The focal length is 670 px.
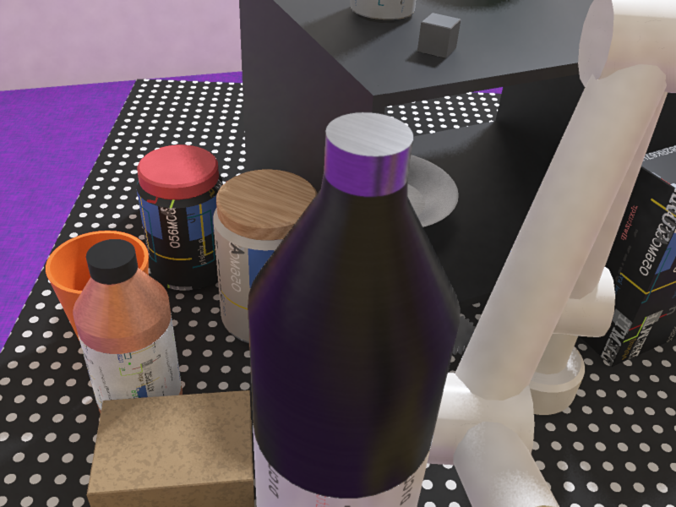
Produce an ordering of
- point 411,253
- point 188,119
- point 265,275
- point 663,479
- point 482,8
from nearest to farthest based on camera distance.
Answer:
point 411,253, point 265,275, point 663,479, point 482,8, point 188,119

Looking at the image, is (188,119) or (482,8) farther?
(188,119)

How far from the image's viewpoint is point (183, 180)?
54.8 centimetres

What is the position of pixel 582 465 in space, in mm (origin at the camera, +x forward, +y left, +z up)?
(495, -180, -156)

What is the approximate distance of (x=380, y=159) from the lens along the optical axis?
0.721 feet

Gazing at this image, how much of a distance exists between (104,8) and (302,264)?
2.77 metres

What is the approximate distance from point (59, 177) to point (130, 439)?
2.06 metres

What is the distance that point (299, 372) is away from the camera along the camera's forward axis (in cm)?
25.0

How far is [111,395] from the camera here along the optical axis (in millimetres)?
468

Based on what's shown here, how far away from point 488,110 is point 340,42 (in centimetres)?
48.0

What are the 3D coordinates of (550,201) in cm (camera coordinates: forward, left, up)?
(37.3, -11.8, 2.9)

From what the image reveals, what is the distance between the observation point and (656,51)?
359mm

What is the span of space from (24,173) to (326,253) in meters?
2.33

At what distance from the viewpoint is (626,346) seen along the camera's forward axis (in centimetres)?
56.0

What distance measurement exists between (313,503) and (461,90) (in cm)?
29.2

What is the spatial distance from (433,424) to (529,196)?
19.91 inches

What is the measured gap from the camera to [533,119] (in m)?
0.82

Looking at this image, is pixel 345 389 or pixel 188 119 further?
pixel 188 119

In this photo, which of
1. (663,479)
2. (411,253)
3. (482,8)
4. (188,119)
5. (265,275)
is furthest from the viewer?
(188,119)

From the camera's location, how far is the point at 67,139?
97.68 inches

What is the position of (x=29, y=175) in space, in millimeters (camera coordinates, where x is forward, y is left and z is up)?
(2289, 1051, 266)

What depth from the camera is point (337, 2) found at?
22.26 inches

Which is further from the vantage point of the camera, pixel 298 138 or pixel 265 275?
pixel 298 138
